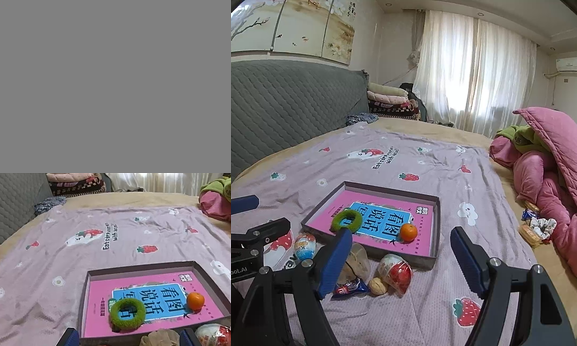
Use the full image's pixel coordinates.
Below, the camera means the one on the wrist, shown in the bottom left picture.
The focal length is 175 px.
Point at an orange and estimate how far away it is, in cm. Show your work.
Location: (195, 301)
Edges: (189, 310), (200, 293)
Span in the image = sqrt((200 - 189)**2 + (310 - 293)**2) = 20 px
Actual span ~ 4.2 cm
Depth = focal length * actual span / span in the image = 175 * 4.2 / 20 = 36.8 cm
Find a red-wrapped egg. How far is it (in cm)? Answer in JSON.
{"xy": [216, 340], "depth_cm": 24.8}
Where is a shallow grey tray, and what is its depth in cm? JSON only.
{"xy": [218, 294], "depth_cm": 36.9}
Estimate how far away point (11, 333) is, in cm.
30.6
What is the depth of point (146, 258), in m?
0.556
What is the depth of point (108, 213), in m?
0.934
